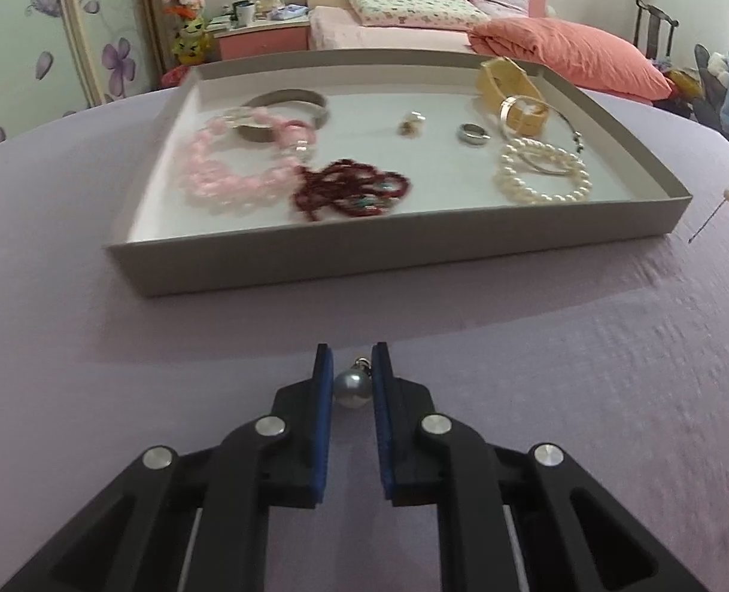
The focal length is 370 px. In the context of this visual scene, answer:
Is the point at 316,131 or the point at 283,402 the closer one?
the point at 283,402

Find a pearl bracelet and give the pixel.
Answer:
(541, 177)

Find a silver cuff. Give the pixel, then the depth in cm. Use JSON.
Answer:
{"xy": [293, 103], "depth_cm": 24.7}

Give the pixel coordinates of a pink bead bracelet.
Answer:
(228, 177)

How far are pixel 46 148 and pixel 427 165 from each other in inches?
13.74

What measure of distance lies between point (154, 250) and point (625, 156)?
12.22 inches

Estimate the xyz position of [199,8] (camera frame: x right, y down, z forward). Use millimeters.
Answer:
(-843, -1452, 1303)

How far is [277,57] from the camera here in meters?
0.245

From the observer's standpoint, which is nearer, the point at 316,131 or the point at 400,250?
the point at 400,250

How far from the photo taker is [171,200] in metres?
0.180

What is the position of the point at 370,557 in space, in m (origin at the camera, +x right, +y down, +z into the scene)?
(0.003, 0.084, 0.096)

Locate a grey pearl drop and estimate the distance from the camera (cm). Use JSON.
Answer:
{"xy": [352, 391], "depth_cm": 11.8}

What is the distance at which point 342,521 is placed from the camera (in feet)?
0.337

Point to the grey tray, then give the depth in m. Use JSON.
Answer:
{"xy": [413, 250], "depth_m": 0.150}

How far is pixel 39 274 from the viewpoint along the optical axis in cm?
15.0

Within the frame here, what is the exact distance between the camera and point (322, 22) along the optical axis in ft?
4.406

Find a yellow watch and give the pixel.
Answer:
[513, 88]

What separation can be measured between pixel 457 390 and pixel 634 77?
1.438m

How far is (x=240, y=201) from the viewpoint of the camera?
18.0cm

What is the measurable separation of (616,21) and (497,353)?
127.38 inches

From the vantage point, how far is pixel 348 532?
0.101 metres

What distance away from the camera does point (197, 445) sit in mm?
114

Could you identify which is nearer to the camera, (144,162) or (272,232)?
(272,232)
